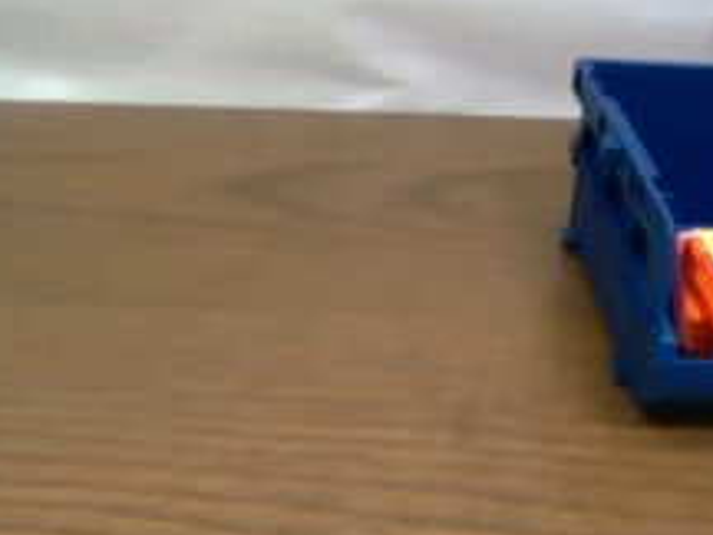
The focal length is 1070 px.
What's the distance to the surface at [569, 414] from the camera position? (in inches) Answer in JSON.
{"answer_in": 15.3}

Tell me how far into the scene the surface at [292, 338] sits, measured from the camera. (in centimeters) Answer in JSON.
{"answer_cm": 42.3}

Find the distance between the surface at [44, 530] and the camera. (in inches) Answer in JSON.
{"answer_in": 12.9}

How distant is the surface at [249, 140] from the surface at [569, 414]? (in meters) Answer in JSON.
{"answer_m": 0.264}

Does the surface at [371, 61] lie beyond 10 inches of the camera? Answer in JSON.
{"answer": true}

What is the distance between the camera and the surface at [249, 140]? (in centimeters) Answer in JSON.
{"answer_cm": 57.9}

